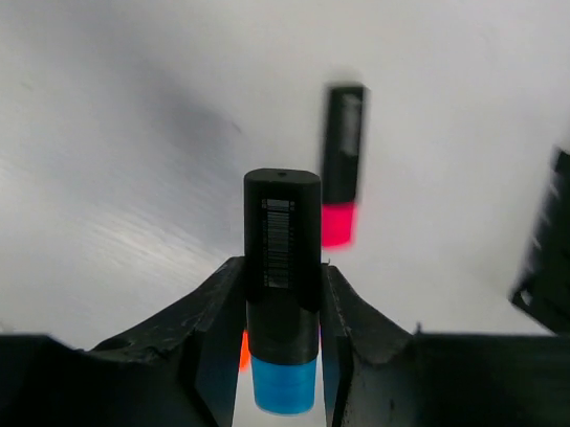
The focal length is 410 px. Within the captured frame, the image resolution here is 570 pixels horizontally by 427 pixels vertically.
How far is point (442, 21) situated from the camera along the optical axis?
0.808ft

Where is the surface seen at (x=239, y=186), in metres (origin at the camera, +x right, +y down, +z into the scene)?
(-0.026, -0.015, 0.238)

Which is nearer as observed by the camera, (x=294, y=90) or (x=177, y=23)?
(x=177, y=23)

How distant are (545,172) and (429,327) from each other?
182 millimetres

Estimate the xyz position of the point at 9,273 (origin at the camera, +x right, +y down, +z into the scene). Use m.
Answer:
(-0.136, 0.030, 0.205)

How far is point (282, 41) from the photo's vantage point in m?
0.210

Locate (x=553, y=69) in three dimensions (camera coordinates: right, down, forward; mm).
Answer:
(207, -111, 310)

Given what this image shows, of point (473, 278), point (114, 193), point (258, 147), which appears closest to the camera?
point (114, 193)

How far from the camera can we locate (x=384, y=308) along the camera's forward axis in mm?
355

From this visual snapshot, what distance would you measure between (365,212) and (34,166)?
200mm

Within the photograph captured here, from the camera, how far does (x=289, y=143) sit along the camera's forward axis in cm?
23.9

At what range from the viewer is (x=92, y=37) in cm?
17.5

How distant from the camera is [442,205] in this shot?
0.325 m

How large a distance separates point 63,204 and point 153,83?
2.87 inches

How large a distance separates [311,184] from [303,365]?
0.242 ft

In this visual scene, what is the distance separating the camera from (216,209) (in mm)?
238

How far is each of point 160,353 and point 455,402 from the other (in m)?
0.049

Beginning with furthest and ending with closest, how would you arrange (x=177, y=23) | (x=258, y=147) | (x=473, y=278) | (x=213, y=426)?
(x=473, y=278) → (x=258, y=147) → (x=177, y=23) → (x=213, y=426)

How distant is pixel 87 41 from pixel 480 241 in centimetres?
34.2

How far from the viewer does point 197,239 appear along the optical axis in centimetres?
24.2

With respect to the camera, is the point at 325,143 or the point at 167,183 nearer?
the point at 167,183

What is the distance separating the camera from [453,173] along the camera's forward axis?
0.313 m

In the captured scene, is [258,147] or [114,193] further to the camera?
[258,147]
